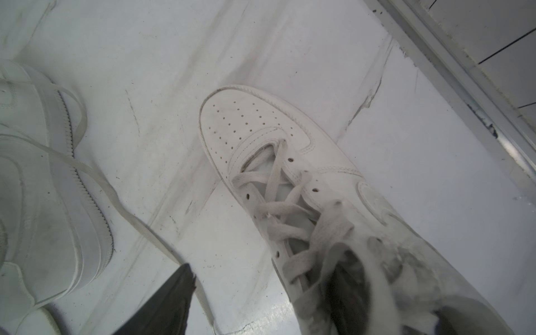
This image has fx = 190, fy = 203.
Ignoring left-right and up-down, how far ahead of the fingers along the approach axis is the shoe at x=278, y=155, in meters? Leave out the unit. 0.058
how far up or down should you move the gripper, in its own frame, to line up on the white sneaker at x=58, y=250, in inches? 2.9 down
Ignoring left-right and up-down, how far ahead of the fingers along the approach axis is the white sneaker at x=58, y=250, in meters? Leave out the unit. 0.077
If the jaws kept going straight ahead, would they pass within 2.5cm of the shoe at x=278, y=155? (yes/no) No
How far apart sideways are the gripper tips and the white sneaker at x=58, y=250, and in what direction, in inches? 8.5 to the left
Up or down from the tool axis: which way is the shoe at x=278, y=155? up
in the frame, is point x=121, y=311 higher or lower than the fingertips Lower
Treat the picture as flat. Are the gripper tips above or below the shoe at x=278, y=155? Below
